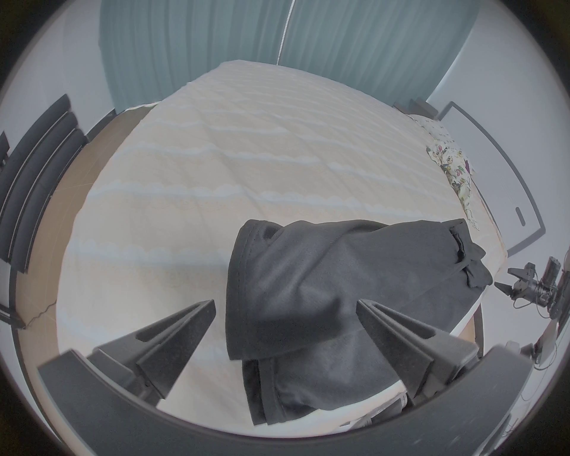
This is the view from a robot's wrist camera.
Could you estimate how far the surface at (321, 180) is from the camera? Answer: approx. 20 centimetres
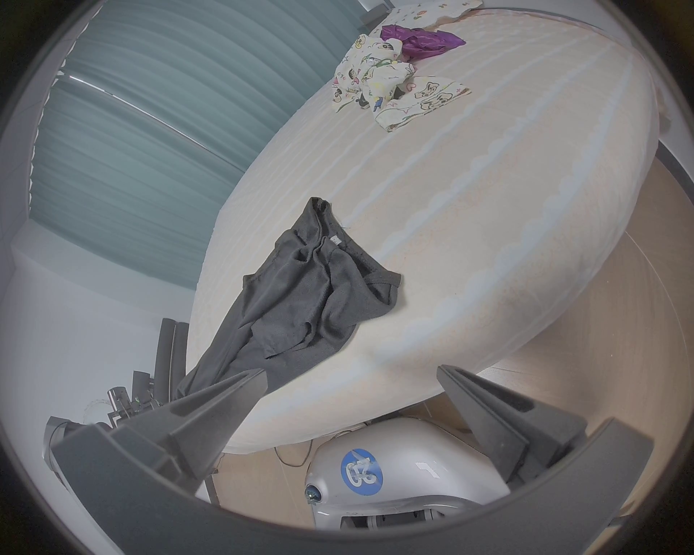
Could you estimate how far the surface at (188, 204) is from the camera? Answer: approx. 132 centimetres
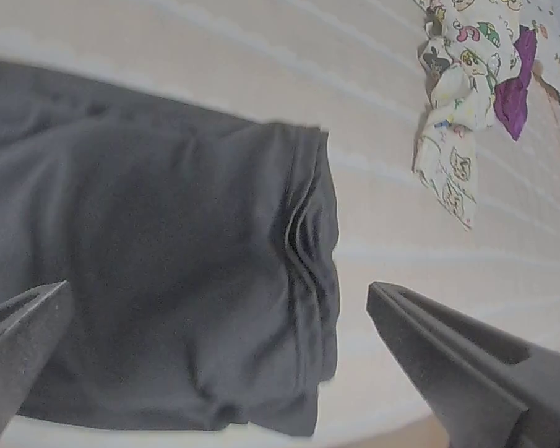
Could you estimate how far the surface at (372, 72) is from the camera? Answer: approx. 32 centimetres
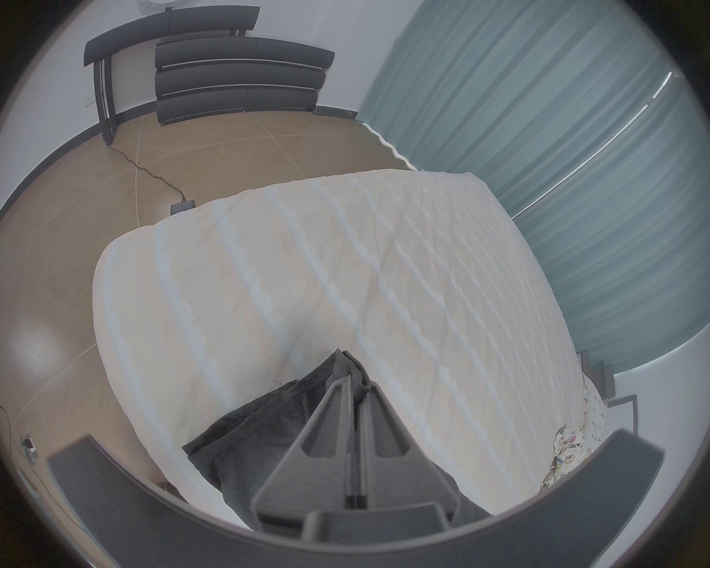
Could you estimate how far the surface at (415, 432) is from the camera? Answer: approx. 19 centimetres
